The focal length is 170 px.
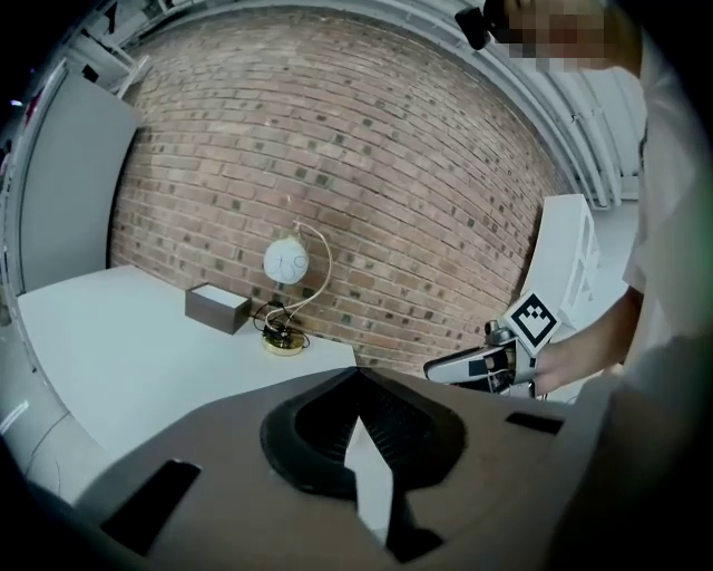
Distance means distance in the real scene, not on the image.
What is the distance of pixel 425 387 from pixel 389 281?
0.60 meters

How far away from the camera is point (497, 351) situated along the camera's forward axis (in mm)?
167

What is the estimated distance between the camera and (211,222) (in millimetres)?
501

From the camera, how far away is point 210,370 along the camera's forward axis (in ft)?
1.01

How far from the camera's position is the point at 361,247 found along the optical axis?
2.030ft

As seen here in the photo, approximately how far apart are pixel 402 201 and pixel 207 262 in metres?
0.81

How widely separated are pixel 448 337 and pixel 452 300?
0.21m

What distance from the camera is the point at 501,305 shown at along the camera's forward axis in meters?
0.82

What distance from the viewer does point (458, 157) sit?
22.93 inches

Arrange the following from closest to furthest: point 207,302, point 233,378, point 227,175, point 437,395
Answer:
point 437,395 → point 233,378 → point 207,302 → point 227,175

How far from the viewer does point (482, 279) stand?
0.75m

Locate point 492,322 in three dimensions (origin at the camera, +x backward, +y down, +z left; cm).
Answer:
(-21.6, 5.8, -20.8)

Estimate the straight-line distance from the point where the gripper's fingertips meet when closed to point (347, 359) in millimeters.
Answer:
540

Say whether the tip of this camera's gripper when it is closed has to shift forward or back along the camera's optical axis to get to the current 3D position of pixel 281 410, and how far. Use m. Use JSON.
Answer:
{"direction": "back", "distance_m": 0.056}

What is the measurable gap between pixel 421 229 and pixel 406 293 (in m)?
0.28

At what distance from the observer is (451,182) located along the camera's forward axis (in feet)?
1.99

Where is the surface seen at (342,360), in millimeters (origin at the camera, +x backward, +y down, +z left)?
(-582, 276, 56)

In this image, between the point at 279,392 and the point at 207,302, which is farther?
the point at 207,302

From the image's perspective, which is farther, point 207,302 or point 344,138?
point 344,138

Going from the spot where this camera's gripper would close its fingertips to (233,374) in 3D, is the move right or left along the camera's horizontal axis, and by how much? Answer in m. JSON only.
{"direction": "left", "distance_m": 0.323}

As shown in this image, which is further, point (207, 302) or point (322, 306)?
point (322, 306)

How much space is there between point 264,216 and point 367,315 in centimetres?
54.9

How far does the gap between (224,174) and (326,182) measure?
40.4 cm

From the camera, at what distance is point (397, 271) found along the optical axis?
0.66m

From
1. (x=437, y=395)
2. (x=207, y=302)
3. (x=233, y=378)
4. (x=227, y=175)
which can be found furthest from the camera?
(x=227, y=175)

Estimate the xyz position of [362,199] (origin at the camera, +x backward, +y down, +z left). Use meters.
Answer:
(-0.576, -0.317, -0.017)

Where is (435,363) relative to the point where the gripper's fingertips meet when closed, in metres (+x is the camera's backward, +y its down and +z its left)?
(-0.101, 0.055, -0.100)
